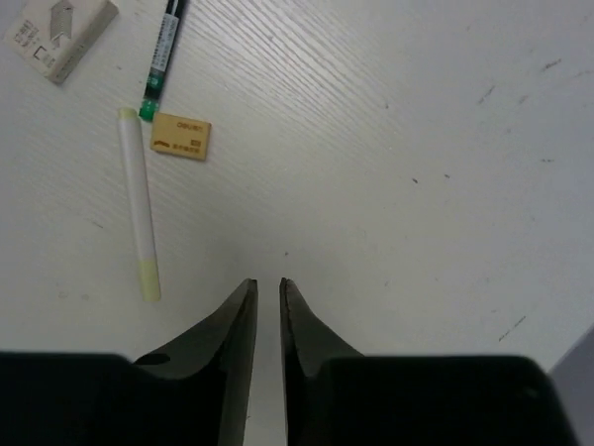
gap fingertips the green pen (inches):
6.3
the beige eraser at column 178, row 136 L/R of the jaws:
left
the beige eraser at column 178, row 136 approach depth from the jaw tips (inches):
4.4
